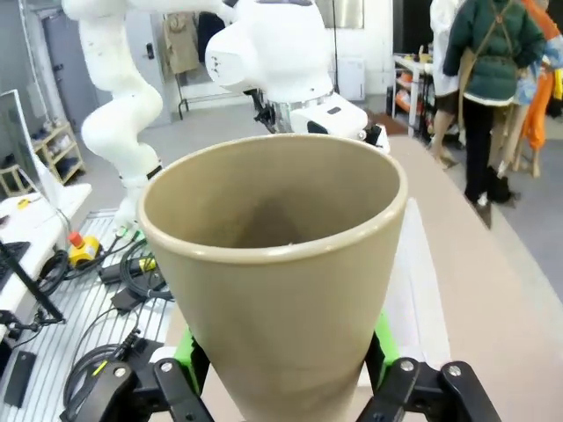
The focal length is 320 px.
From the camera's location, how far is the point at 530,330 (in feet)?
1.20

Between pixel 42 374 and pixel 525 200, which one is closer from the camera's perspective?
pixel 42 374

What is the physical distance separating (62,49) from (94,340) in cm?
472.5

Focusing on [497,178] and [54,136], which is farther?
[54,136]

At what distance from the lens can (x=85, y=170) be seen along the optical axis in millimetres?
2991

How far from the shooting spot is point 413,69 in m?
2.49

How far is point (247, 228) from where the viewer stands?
13.6cm

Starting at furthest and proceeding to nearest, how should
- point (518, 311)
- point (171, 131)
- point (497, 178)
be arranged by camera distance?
point (171, 131) > point (497, 178) > point (518, 311)

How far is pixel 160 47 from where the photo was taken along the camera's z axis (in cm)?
322.9

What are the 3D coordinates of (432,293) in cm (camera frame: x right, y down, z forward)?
(23.4, 11.2, 45.5)

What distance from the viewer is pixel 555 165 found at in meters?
2.32

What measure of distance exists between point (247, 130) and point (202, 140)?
479 mm

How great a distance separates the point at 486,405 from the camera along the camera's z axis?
6.9 centimetres

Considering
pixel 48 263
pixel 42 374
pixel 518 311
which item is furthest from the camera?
pixel 48 263

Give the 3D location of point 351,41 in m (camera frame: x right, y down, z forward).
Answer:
(0.845, -2.237, 3.457)

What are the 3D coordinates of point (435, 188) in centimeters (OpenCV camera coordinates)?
(34.9, -7.7, 67.0)

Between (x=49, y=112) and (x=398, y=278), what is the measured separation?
368.7 cm

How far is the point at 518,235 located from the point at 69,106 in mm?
5568

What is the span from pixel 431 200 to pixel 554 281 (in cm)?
151.8

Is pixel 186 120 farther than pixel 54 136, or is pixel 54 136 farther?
pixel 186 120

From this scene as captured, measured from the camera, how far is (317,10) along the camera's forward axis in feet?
1.01

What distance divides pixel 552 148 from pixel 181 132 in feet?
14.09

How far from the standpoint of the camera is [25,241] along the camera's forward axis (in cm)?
79.7
